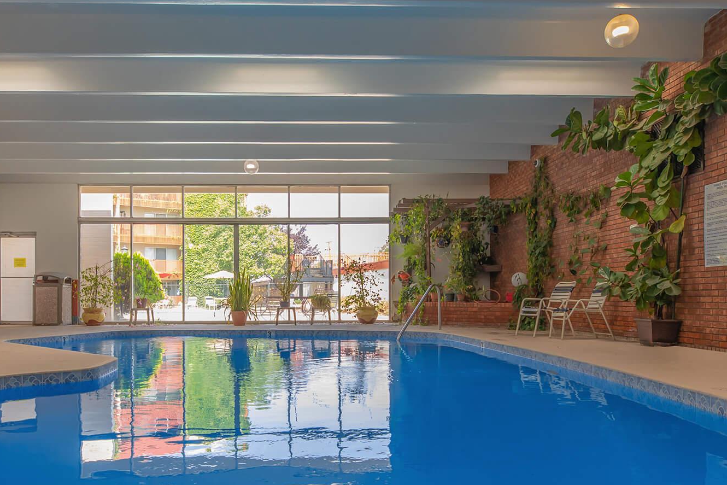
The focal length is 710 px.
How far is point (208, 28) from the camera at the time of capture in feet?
22.0

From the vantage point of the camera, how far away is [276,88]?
26.7 ft

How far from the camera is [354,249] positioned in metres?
14.7

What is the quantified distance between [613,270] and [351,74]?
4.31m

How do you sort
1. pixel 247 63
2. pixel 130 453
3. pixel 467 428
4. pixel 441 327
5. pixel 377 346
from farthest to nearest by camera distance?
pixel 441 327 → pixel 377 346 → pixel 247 63 → pixel 467 428 → pixel 130 453

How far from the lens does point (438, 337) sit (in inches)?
421

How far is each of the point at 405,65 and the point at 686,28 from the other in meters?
2.92

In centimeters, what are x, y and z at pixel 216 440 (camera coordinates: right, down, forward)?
(-78, 105, 362)

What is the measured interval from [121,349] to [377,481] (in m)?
7.44

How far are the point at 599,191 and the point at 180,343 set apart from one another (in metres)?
6.35

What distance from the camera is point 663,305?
8.28 meters

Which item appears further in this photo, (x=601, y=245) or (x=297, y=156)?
(x=297, y=156)

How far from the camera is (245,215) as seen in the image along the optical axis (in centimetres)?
1453

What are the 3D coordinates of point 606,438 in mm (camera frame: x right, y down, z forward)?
(1305, 1063, 3836)

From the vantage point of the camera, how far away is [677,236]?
27.3 ft

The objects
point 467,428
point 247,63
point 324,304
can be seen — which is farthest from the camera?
point 324,304

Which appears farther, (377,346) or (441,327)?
(441,327)

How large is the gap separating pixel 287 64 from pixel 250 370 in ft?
11.6

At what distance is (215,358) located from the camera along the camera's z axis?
808cm

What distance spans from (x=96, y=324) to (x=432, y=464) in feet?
36.7

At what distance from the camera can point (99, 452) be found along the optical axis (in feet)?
10.9

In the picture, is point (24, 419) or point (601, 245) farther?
point (601, 245)

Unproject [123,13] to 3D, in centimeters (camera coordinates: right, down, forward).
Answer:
(-224, -210, 662)
